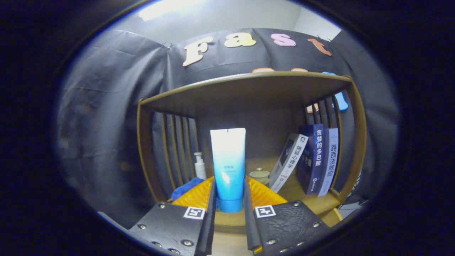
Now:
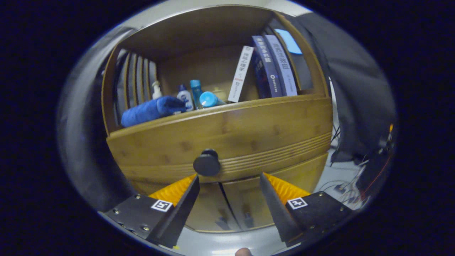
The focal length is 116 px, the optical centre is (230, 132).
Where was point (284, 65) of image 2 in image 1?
[330, 172]
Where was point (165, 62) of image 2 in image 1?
[205, 118]
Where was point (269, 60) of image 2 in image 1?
[319, 163]
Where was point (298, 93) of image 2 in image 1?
[328, 193]
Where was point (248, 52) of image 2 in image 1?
[302, 145]
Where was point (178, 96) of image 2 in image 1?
hidden
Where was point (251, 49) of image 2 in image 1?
[305, 139]
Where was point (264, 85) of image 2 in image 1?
[305, 179]
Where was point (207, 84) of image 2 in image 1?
[251, 156]
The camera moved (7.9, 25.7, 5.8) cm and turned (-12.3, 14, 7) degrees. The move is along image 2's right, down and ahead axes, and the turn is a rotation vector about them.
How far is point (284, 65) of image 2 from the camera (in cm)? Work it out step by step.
In image 1: (330, 172)
Lens distortion: too large to triangulate
Depth by eye ≈ 24.2 cm
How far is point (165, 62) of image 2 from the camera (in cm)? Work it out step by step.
In image 1: (205, 118)
Lens distortion: too large to triangulate
Depth by eye ≈ 42.8 cm
